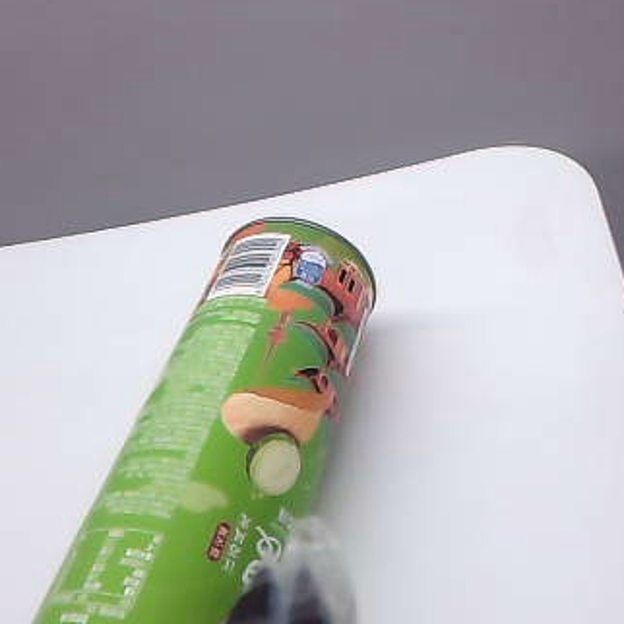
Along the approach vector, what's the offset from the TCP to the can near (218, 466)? 13.5 centimeters.
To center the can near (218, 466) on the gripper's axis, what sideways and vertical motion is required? Left 3.6 centimeters and down 11.9 centimeters.
